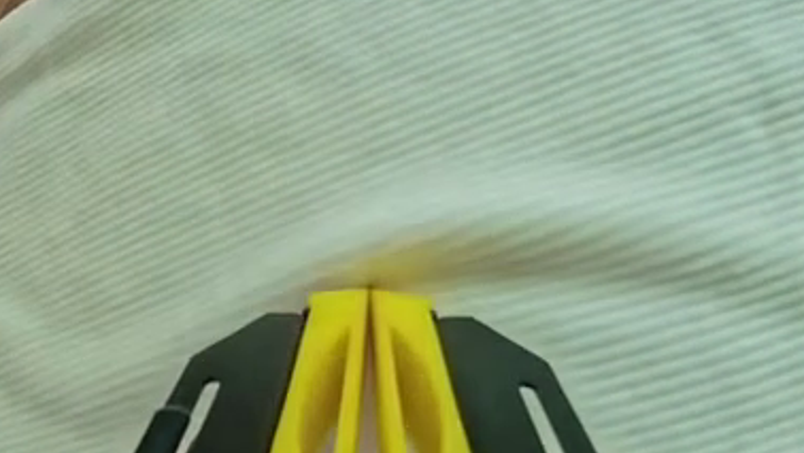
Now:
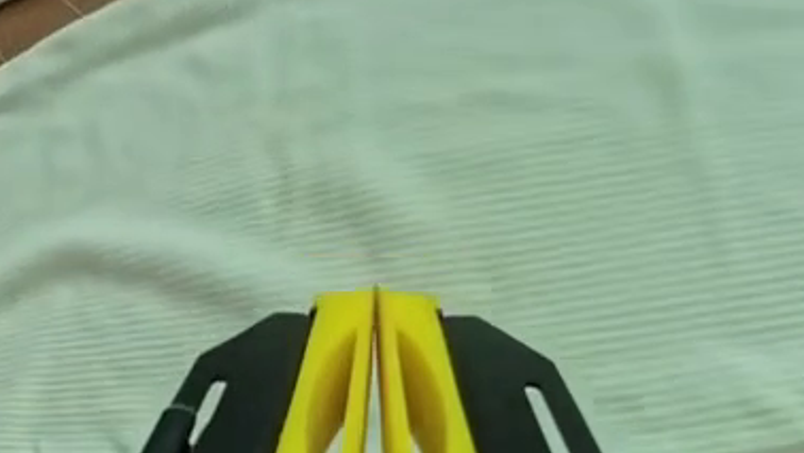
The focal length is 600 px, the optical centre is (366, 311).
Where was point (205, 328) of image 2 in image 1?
[695, 376]
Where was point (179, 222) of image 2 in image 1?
[597, 205]
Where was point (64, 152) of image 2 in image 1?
[268, 102]
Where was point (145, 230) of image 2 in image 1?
[528, 225]
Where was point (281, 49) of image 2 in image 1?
out of view
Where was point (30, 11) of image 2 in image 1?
out of view
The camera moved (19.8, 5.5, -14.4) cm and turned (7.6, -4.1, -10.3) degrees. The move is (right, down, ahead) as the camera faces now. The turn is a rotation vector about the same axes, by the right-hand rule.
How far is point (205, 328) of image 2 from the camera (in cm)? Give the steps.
Same point in image 1: (695, 376)
Lens distortion: too large to triangulate
Depth by eye ≈ 31.0 cm
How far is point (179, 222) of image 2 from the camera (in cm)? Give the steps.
Same point in image 1: (597, 205)
Lens distortion: too large to triangulate
Depth by eye ≈ 32.8 cm
